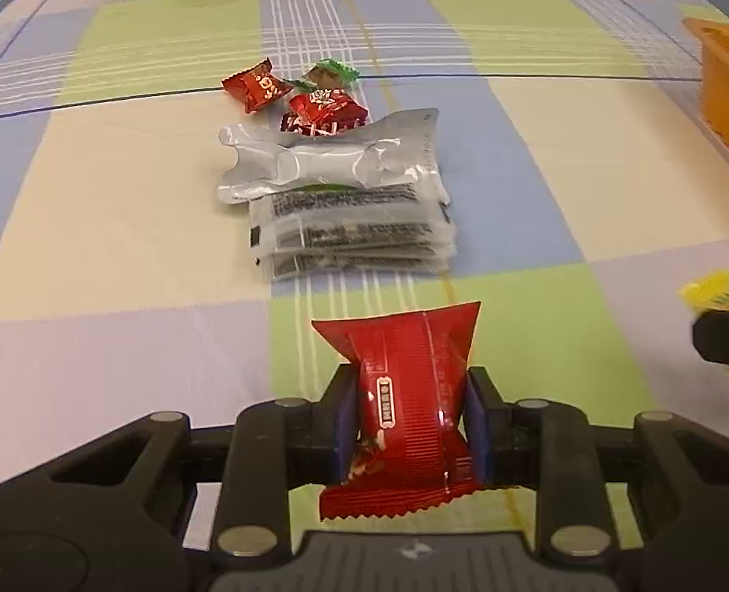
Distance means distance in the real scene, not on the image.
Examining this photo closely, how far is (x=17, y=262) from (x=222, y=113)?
0.151 metres

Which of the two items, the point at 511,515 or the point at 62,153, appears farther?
the point at 62,153

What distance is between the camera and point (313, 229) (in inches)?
9.28

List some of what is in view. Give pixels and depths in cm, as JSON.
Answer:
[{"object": "red snack packet", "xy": [407, 368], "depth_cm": 14.3}, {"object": "yellow candy", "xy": [712, 289], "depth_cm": 17.9}]

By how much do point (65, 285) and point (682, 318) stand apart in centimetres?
28.5

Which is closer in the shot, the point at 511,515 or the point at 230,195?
the point at 511,515

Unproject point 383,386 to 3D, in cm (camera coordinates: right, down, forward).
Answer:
(0.4, 2.3, 14.1)

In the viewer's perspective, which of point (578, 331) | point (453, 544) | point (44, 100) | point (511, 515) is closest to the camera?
point (453, 544)

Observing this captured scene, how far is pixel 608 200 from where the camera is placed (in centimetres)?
28.8

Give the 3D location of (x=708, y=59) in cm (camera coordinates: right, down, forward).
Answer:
(23.2, -15.8, 31.2)

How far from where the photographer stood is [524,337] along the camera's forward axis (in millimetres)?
231

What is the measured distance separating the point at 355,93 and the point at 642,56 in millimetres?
256

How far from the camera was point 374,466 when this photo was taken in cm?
13.7

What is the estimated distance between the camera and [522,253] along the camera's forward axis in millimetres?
261

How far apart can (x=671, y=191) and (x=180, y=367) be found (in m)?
0.278

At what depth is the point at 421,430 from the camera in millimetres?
135

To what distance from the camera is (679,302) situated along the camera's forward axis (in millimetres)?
243

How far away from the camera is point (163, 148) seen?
301mm
